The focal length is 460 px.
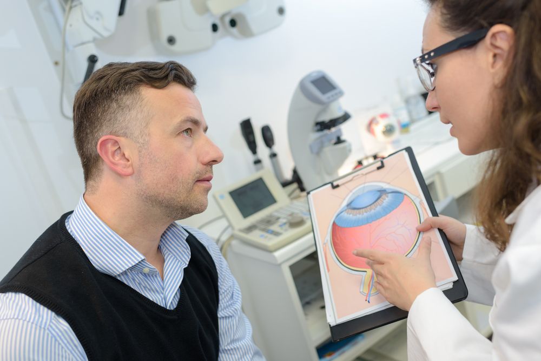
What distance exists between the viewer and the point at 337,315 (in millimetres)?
961

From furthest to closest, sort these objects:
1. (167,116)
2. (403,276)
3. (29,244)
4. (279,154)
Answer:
(279,154) > (29,244) > (167,116) > (403,276)

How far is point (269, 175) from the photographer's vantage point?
176 cm

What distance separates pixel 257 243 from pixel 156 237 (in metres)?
0.47

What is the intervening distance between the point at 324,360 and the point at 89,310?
94 cm

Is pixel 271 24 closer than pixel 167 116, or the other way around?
pixel 167 116

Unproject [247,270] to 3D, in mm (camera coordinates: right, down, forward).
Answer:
(-81, 320, 1642)

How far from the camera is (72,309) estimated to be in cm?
82

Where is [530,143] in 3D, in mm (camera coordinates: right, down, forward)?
(396, -57, 705)

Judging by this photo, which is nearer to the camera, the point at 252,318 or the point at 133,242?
the point at 133,242

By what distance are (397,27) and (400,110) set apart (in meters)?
0.55

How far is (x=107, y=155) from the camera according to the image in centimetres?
100

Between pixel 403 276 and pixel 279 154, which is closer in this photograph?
pixel 403 276

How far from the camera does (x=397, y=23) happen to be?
8.55 ft

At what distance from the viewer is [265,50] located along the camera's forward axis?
6.99ft

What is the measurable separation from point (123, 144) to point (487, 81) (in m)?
0.72

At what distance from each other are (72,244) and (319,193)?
2.03ft

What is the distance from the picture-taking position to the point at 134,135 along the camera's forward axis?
101cm

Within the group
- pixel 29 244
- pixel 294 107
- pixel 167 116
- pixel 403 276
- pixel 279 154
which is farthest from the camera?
pixel 279 154

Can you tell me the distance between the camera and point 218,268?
1204mm

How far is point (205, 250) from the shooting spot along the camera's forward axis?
47.0 inches

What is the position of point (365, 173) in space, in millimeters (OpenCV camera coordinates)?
(245, -18, 1198)

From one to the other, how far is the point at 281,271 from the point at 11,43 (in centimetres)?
114
